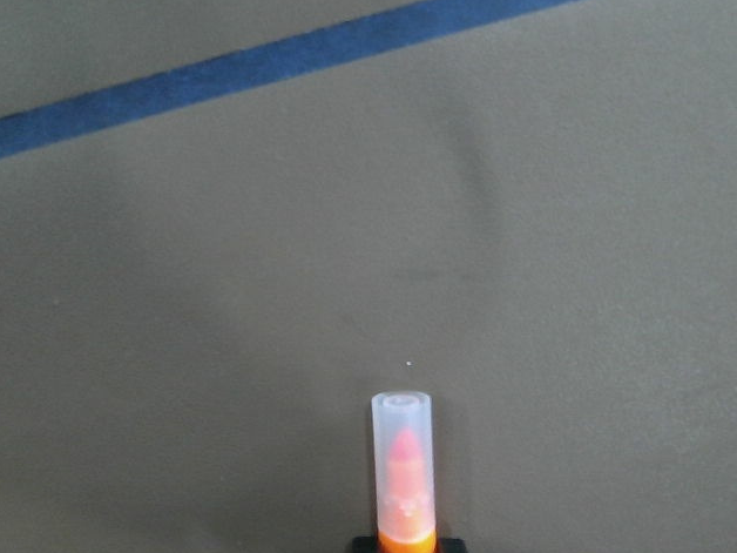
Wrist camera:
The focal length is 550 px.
Prompt: From this vantage point, how far off is point (477, 427)? Roughly is fine. Answer in a sentence.
Response: I'd say 15 centimeters.

Prompt: What is the distance between the camera and point (256, 460)? Roughly is fine. Tell me briefly.
Response: Somewhere near 15 centimeters.

Prompt: Please compute the straight-line distance between point (329, 199) and point (647, 233). Roughly is fine. Tell me briefly.
Response: approx 9 centimeters

